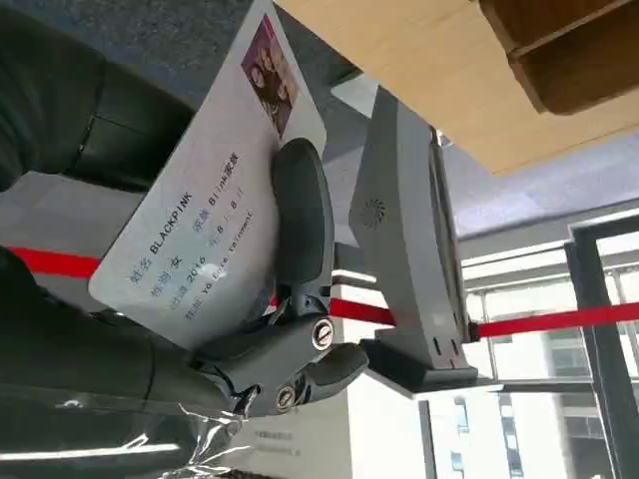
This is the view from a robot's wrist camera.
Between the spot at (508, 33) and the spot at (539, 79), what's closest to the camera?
spot at (508, 33)

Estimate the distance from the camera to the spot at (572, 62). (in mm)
187

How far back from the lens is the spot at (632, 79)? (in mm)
170

